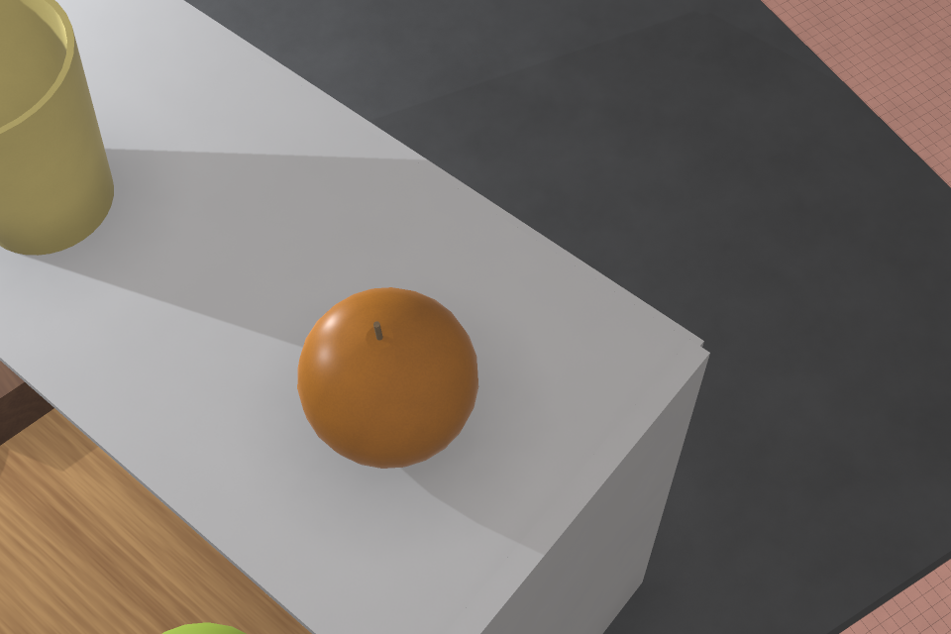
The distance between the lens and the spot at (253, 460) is 49.5 centimetres.
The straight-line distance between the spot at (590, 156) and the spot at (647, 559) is 37.6 centimetres.
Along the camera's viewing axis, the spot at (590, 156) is 98.9 centimetres out.
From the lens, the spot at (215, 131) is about 58.4 centimetres away.
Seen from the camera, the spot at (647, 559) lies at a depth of 75.4 centimetres.
